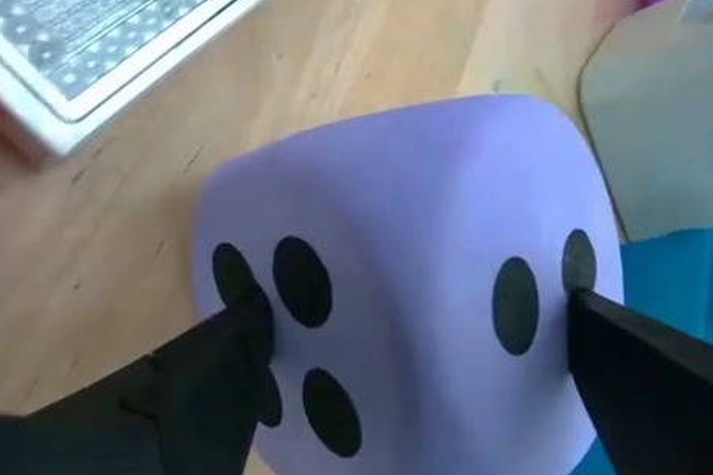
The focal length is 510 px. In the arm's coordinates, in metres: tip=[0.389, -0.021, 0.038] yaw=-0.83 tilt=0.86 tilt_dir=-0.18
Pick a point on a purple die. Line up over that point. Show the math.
Purple die: at (410, 284)
Going straight down, the gripper lands at: (416, 308)
Gap right in the image ≈ -0.025 m
Gap up in the image ≈ 0.005 m
Image right, in the arm's axes = (cos(yaw), sin(yaw)) = (cos(-0.83), sin(-0.83)) = (0.675, -0.738)
Image up, in the arm's axes = (-sin(yaw), cos(yaw)) = (0.738, 0.675)
Move = gap right × image right + gap up × image up = -0.025 × (0.675, -0.738) + 0.005 × (0.738, 0.675) = (-0.013, 0.022) m
New position = tip + move = (0.389, -0.021) + (-0.013, 0.022) = (0.376, 0.001) m
Length of the move = √((-0.013)² + 0.022²) = 0.026 m
Already lined up (within 0.02 m)? 0.026 ≥ 0.02, so no
